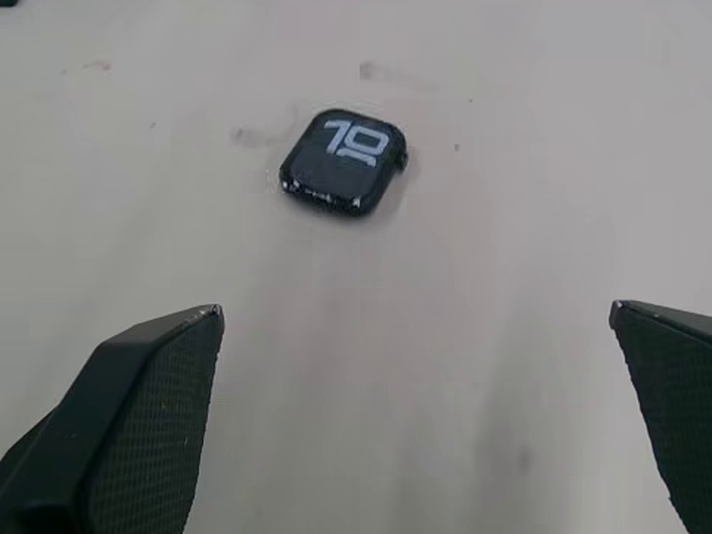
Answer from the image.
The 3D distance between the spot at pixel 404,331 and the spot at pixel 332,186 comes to 5.1 centimetres.
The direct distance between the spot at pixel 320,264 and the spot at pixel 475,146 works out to 6.7 centimetres.
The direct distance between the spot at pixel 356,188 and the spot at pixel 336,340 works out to 4.8 centimetres.
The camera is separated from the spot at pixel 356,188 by 18.2 centimetres.
